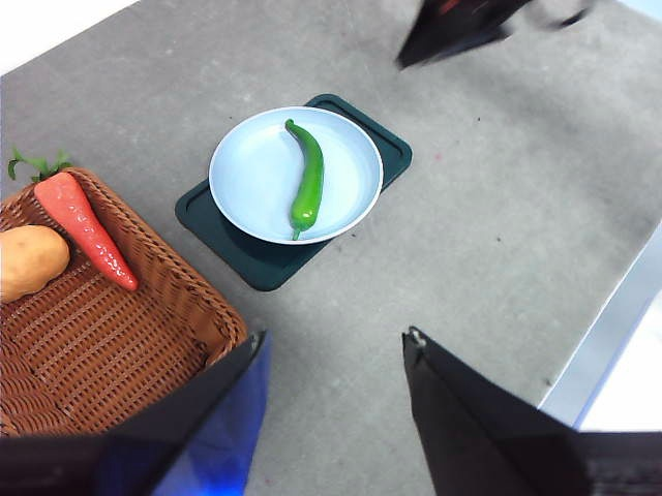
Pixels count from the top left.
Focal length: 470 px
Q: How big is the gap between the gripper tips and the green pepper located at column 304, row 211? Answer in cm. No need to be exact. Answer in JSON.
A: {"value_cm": 39}
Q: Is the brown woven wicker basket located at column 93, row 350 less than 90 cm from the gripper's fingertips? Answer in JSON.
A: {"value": true}
